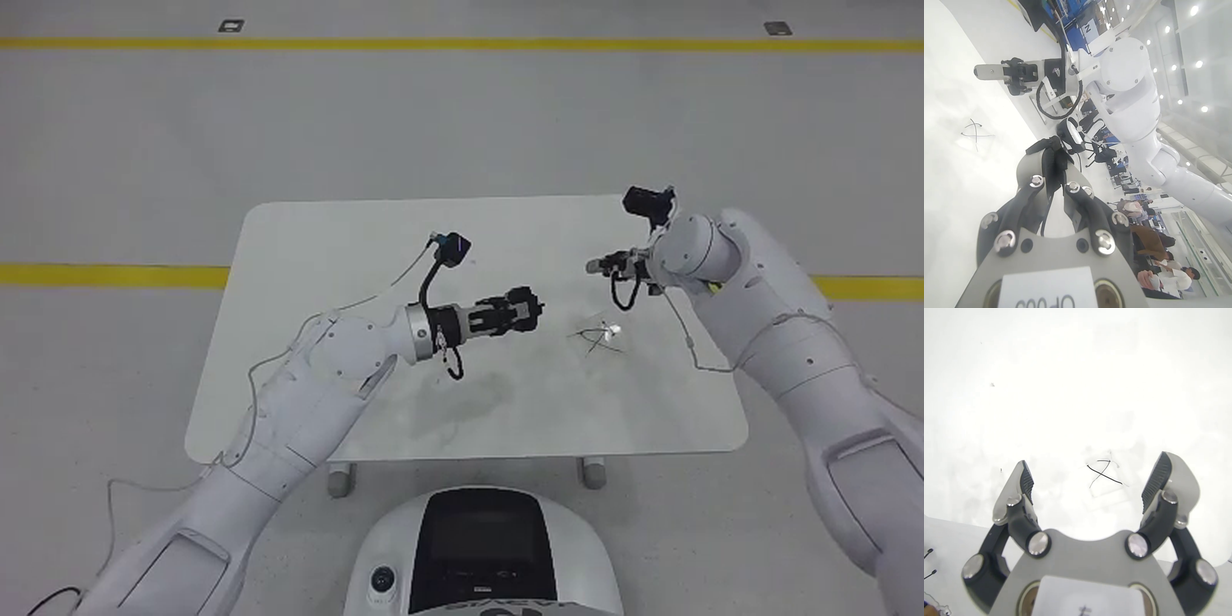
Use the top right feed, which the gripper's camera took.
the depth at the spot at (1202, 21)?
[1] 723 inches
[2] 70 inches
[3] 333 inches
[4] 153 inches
4
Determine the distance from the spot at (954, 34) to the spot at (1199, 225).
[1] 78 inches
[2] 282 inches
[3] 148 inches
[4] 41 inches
2
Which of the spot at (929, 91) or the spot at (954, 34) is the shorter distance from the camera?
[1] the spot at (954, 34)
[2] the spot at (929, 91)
2
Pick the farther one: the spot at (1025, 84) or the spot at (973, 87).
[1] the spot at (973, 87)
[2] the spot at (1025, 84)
1
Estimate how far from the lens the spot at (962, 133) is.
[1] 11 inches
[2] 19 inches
1
